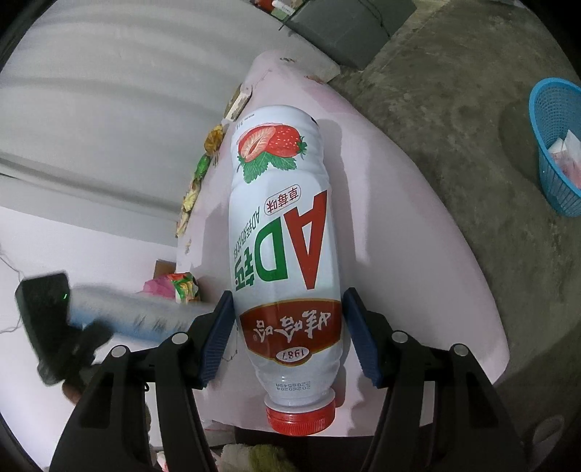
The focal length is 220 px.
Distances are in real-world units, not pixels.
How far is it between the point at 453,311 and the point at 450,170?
0.559 m

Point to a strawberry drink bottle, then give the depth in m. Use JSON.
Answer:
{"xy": [283, 247], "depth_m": 0.100}

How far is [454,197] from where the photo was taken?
0.451 metres

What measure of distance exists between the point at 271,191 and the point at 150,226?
1392 millimetres

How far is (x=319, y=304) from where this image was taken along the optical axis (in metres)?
0.097

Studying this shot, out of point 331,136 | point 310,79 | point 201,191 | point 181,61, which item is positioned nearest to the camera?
point 331,136

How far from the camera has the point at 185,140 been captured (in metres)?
0.986

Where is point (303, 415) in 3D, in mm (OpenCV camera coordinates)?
(7, 85, 83)

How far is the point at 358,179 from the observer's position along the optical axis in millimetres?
144

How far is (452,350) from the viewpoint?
0.197 feet

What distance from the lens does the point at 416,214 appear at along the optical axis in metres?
0.118

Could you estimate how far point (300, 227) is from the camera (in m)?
0.103

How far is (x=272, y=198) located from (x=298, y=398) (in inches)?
3.89

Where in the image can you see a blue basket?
(555,145)

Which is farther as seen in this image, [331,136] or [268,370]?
[331,136]

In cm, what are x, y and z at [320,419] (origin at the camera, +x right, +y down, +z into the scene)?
(1.6, 9.0, 8.4)

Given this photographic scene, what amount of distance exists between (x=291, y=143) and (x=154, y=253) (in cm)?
139.9

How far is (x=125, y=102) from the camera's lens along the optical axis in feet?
2.307

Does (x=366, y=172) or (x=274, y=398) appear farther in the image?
(x=366, y=172)
